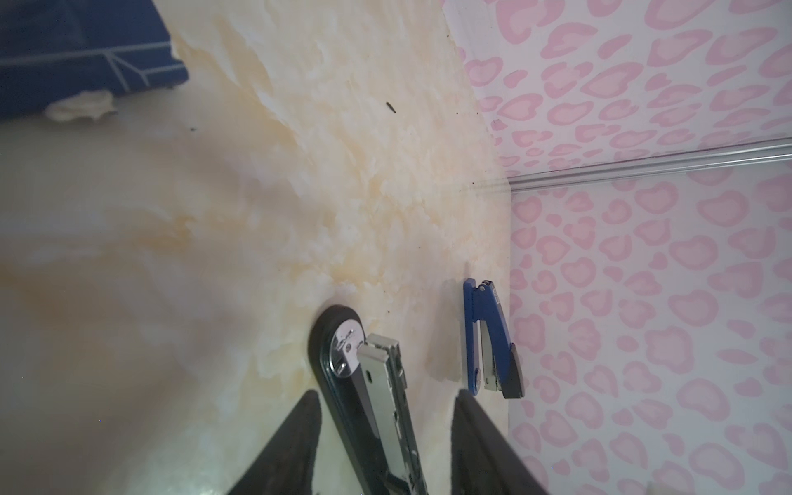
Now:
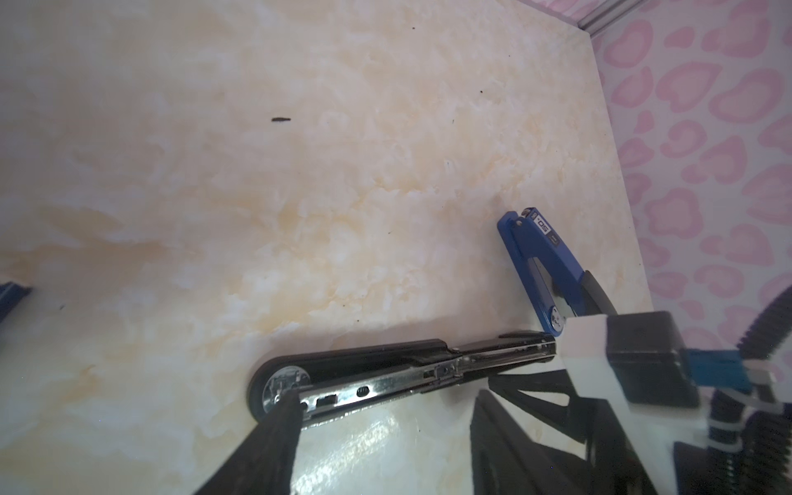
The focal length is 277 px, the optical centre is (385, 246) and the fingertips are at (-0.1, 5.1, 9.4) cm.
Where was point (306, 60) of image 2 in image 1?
[411, 80]
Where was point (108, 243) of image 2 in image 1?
[257, 100]
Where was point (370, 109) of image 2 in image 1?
[430, 146]
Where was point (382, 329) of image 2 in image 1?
[398, 329]
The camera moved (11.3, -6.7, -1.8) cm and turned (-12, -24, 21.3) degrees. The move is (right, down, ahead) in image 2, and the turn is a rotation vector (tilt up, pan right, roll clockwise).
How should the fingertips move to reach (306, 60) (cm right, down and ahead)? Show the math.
Match in image 1: (411, 80)
Lens distortion: small
Corrected for the turn = (411, 80) rotated by (12, 24, -21.3) degrees = (456, -55)
Shift in x = 456 - 306 = 150 px
Pixels from centre = 456 - 385 = 71 px
Depth = (focal length · move right - pixels from centre · move ahead) / shift = (277 · 11.3 - 71 · (-1.8)) / 150 = (3130.1 - (-127.8)) / 150 = 3257.9 / 150 = 21.7 cm
Right of the camera ≈ -6.2 cm
Down from the camera ≈ -13.7 cm
From the fingertips = (right, down, depth) - fingertips = (-6.2, -13.7, 21.7) - (-0.1, 5.1, 9.4) = (-6.1, -18.8, 12.3) cm
Between the fingers? no
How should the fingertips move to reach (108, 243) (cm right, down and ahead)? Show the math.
Match in image 1: (257, 100)
Lens distortion: small
Corrected for the turn = (257, 100) rotated by (12, 24, -21.3) degrees = (320, 81)
Shift in x = 320 - 108 = 212 px
Pixels from centre = 320 - 385 = -65 px
Depth = (focal length · move right - pixels from centre · move ahead) / shift = (277 · 11.3 - (-65) · (-1.8)) / 212 = (3130.1 - 117) / 212 = 3013.1 / 212 = 14.2 cm
Right of the camera = (x - centre x) · depth / focal length = (108 - 385) · 14.2 / 277 = -14.2 cm
Down from the camera = (y - centre y) · depth / focal length = (243 - 246) · 14.2 / 277 = -0.2 cm
From the fingertips = (right, down, depth) - fingertips = (-14.2, -0.2, 14.2) - (-0.1, 5.1, 9.4) = (-14.1, -5.3, 4.8) cm
Between the fingers? no
